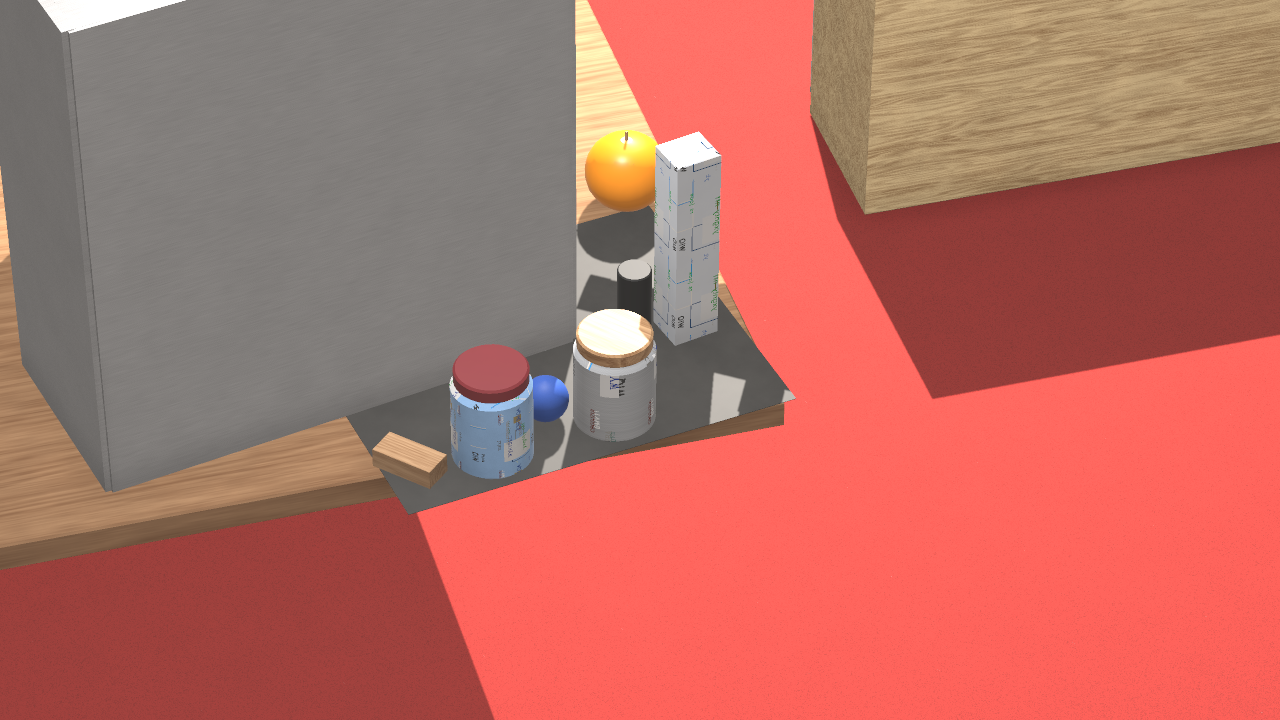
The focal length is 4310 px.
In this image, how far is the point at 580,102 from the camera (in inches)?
169.09

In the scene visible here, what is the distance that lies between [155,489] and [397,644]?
0.78m

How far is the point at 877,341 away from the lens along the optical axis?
4.97 m

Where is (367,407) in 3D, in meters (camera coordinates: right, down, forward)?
(-0.249, 0.043, 3.927)

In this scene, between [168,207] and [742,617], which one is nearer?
[168,207]

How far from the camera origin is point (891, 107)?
5.06 metres

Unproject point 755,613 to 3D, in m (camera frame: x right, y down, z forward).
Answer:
(0.124, 0.272, 4.617)

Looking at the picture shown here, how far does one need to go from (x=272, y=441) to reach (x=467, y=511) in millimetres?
864

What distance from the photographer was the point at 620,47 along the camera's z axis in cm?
541.8

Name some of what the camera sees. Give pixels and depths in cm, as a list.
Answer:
- block (409, 460): 384.3 cm
- ball (549, 398): 388.7 cm

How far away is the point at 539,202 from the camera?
3.88m

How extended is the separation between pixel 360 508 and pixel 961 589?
0.67 m

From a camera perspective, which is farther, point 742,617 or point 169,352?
point 742,617

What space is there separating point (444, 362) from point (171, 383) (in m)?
0.28

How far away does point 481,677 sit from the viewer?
14.888 ft

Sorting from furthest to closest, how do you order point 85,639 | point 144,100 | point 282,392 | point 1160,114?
point 1160,114 → point 85,639 → point 282,392 → point 144,100

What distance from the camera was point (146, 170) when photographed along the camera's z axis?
3641mm

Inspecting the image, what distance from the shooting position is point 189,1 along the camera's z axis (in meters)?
3.56
